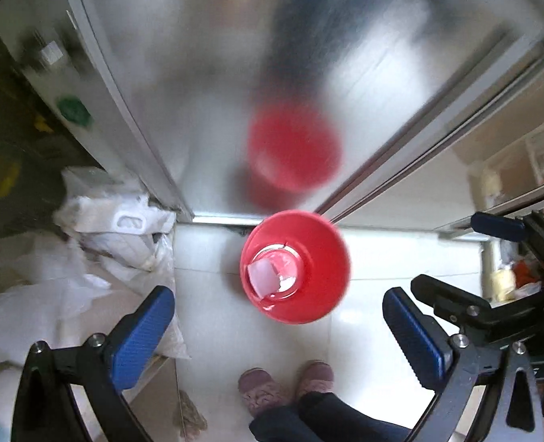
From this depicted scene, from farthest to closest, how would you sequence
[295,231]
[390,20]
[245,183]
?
[295,231] > [245,183] > [390,20]

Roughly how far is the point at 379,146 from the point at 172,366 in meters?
0.660

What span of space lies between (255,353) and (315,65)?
63.0 centimetres

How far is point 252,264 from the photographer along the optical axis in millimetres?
559

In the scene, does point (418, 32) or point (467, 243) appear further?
point (467, 243)

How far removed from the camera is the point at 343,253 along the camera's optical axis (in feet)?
1.497

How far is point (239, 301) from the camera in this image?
0.604m

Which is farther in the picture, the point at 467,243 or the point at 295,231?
the point at 467,243

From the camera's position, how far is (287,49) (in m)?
0.137

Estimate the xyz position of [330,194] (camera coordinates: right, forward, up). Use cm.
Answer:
(10.5, 43.2, 4.8)

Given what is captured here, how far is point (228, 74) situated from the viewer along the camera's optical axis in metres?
0.162

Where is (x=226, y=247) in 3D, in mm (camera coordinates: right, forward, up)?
(-120, 633, -70)

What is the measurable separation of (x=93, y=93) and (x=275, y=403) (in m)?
0.649

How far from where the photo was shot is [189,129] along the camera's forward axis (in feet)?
0.779

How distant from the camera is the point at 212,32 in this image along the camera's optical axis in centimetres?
12.0

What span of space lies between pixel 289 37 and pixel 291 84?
4.9 cm

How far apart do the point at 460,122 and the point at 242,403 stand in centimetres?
75.2

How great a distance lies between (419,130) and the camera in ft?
0.719

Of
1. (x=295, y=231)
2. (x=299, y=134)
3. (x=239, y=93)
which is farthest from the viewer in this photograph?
(x=295, y=231)

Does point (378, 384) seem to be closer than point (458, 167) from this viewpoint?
No

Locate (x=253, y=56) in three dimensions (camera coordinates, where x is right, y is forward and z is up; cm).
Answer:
(-1.4, 14.4, 11.5)

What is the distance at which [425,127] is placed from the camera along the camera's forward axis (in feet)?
0.696

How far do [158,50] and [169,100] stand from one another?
59 millimetres
